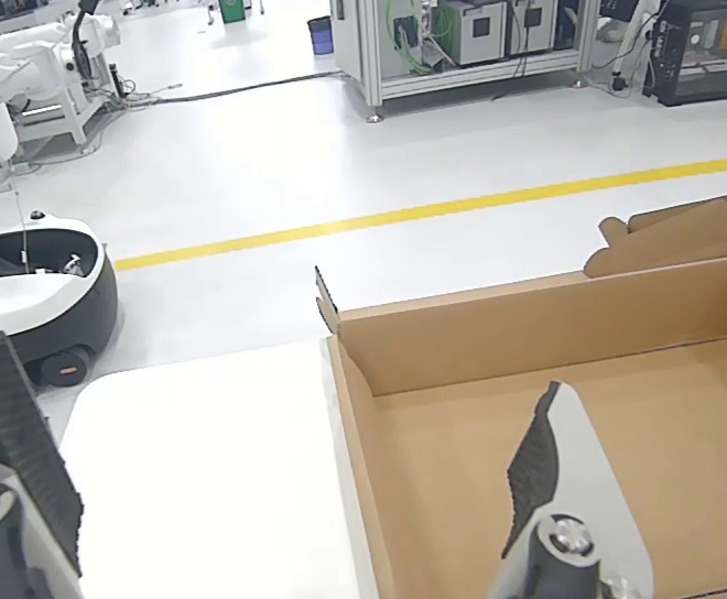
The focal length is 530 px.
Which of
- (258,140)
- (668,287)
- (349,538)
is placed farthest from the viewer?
(258,140)

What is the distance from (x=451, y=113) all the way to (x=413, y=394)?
2833 millimetres

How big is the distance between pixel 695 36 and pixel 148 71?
3715 mm

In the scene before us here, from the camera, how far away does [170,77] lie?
4.227 meters

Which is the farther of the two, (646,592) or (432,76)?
(432,76)

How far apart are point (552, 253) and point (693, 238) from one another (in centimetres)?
145.4

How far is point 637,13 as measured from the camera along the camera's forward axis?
3030 millimetres

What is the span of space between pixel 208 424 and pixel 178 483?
59 millimetres

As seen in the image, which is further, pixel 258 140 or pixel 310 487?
pixel 258 140

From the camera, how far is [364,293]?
1.789m

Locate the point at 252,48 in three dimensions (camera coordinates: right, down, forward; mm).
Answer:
(-936, -2118, 4561)

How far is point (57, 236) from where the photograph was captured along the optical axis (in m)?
1.565

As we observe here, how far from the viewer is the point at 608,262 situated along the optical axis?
55.3 cm

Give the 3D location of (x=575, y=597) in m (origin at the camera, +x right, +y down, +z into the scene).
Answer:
(0.030, 0.041, 0.074)

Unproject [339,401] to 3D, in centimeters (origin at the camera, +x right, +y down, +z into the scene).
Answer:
(-1.4, 6.4, 33.0)

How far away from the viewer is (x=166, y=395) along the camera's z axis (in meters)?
0.438

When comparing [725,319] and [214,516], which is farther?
[725,319]

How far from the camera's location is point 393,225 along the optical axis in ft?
6.959

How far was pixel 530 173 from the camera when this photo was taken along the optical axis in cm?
239.4

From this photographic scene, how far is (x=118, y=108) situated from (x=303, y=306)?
3.116 metres

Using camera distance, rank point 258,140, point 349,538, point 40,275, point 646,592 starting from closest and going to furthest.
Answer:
1. point 646,592
2. point 349,538
3. point 40,275
4. point 258,140

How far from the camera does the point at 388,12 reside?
291.2 centimetres

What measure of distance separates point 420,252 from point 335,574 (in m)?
1.690
